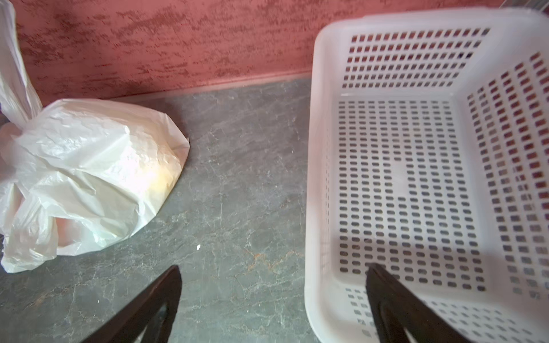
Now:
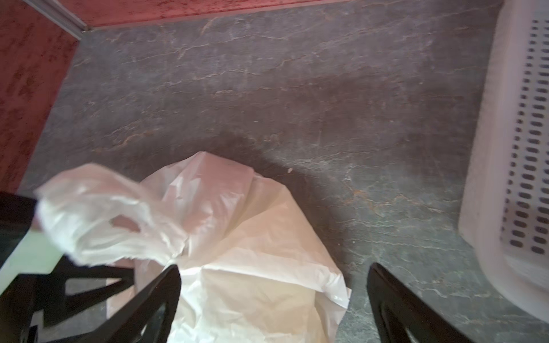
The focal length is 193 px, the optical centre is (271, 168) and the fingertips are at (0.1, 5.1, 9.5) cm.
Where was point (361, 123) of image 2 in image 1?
[253, 192]
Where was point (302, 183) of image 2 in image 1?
[211, 258]
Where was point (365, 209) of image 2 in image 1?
[265, 270]
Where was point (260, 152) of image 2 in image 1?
[169, 234]
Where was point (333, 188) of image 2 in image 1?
[237, 256]
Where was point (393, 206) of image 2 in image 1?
[286, 262]
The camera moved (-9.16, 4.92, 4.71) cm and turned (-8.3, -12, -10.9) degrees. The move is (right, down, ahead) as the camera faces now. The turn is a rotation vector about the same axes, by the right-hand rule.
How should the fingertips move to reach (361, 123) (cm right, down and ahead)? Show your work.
Match in image 1: (253, 192)
Lens distortion: small
With the camera's turn undone = (253, 192) rotated by (8.3, 12, 10.9) degrees = (292, 164)
Parallax in x = 292 − 361 = -69 px
Pixels from centre = 292 − 271 = 21 px
Depth = (focal length × move right − pixels from centre × move ahead) / parallax = (193 × (-9.16) − 21 × 4.71) / (-69) = (-1767.88 − 98.91) / (-69) = -1866.79 / (-69) = 27.1 cm
Right of the camera ≈ 12.7 cm
Down from the camera ≈ -5.8 cm
From the fingertips = (right, down, depth) − fingertips = (12.7, -5.8, 27.1) − (0.1, 5.1, 9.5) = (12.6, -10.9, 17.6) cm
If I closed now, would that point be between the fingertips? no
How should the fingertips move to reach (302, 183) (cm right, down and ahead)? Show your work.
Match in image 1: (211, 258)
Lens distortion: small
With the camera's turn undone = (211, 258) rotated by (8.3, 12, 10.9) degrees = (243, 215)
Parallax in x = 243 − 302 = -59 px
Pixels from centre = 243 − 271 = -28 px
Depth = (focal length × move right − pixels from centre × move ahead) / parallax = (193 × (-9.16) − (-28) × 4.71) / (-59) = (-1767.88 − (-131.88)) / (-59) = -1636 / (-59) = 27.7 cm
Right of the camera = (x − centre x) × depth / focal length = (302 − 271) × 27.7 / 193 = 4.4 cm
Down from the camera = (y − centre y) × depth / focal length = (183 − 168) × 27.7 / 193 = 2.2 cm
From the fingertips = (right, down, depth) − fingertips = (4.4, 2.2, 27.7) − (0.1, 5.1, 9.5) = (4.3, -2.9, 18.2) cm
If I closed now, would that point be between the fingertips? no
